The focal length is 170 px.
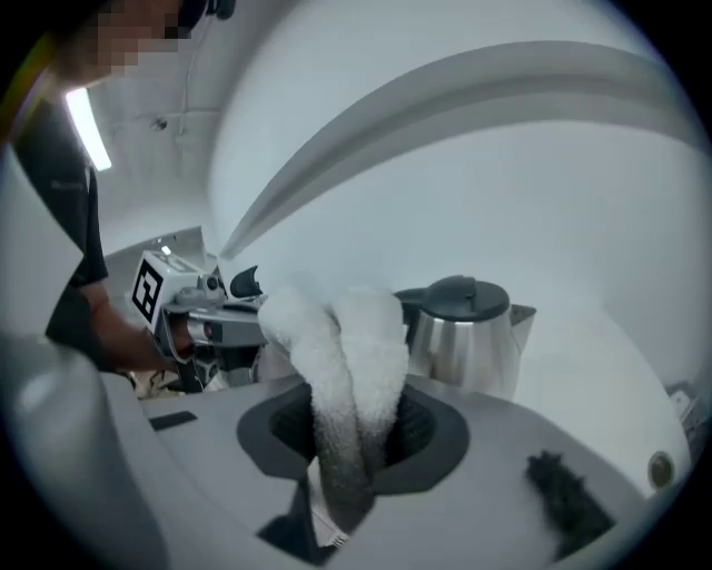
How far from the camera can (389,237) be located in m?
0.620

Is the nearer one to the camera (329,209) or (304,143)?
(304,143)

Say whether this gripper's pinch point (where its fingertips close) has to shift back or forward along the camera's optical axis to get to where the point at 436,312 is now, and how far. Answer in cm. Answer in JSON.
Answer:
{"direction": "forward", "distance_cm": 3.9}

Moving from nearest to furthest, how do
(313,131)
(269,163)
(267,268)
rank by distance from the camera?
(313,131) < (269,163) < (267,268)

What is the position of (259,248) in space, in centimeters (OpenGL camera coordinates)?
(-94.1, 33.7, -150.6)

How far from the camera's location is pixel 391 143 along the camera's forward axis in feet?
1.549

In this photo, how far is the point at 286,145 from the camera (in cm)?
58.7

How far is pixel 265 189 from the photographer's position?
83.1 centimetres

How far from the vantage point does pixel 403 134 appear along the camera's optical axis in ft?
1.426

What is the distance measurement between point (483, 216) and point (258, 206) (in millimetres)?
1302

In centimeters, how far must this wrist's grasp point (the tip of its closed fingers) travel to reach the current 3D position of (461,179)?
55.0

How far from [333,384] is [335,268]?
2.733 feet

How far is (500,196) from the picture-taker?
0.344m

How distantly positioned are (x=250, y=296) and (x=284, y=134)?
89.3 centimetres

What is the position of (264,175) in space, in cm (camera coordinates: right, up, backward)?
(-50.9, 60.2, -77.6)

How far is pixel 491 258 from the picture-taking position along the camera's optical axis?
42.0cm

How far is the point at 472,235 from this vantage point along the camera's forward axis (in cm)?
43.4

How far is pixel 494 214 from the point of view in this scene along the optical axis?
1.220 feet

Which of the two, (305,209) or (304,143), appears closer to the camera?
(304,143)

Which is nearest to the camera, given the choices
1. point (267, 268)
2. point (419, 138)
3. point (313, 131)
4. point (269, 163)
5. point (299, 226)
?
point (419, 138)

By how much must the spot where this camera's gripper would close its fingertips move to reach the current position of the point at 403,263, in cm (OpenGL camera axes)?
(18.9, 12.8, -51.6)

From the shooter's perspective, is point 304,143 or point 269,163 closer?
point 304,143

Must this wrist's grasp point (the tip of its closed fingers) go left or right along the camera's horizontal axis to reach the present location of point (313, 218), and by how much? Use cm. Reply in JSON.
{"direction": "left", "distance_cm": 22.3}

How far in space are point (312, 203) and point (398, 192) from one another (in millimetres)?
495

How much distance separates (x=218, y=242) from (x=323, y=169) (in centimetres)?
266.0

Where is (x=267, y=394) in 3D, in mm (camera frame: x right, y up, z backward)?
(-41, -52, -64)

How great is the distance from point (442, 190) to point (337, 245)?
0.523m
